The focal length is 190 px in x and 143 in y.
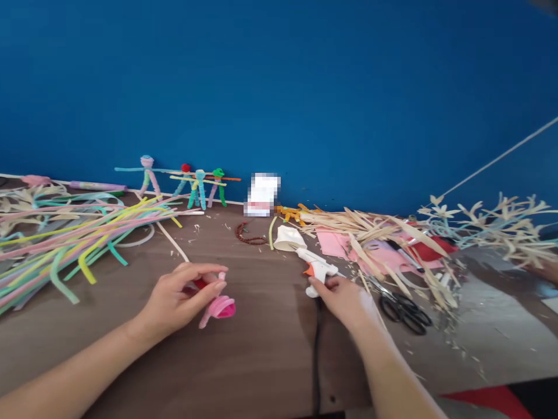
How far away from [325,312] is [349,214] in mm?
381

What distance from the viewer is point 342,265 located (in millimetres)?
468

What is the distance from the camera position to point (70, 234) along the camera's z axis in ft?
0.95

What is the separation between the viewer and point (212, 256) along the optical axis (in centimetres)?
37.6

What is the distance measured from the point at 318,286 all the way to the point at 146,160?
48.7cm

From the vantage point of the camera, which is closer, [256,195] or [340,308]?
[340,308]

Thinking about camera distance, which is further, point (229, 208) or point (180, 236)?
point (229, 208)

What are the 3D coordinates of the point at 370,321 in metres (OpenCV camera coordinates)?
(0.135, 0.223, 0.301)

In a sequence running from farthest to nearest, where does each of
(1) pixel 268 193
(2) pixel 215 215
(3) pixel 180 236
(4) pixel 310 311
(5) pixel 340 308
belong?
1. (1) pixel 268 193
2. (2) pixel 215 215
3. (3) pixel 180 236
4. (4) pixel 310 311
5. (5) pixel 340 308

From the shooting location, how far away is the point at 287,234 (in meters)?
0.46

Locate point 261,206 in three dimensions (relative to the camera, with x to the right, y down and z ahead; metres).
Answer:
(-0.050, -0.010, 0.526)

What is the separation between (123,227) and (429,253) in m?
0.78

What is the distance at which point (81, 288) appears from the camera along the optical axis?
26.0 centimetres

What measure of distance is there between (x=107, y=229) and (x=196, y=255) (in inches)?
6.72

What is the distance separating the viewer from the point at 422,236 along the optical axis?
576 millimetres

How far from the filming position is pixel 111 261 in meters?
0.30

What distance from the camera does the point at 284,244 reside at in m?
0.44

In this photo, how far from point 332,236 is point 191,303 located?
0.43 m

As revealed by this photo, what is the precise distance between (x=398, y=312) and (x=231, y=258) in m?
0.36

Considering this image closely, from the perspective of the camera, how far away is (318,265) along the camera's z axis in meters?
0.42

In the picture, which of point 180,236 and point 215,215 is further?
point 215,215

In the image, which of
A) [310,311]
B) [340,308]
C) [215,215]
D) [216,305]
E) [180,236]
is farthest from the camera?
[215,215]

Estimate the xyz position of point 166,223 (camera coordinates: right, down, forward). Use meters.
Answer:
(-0.259, 0.042, 0.408)
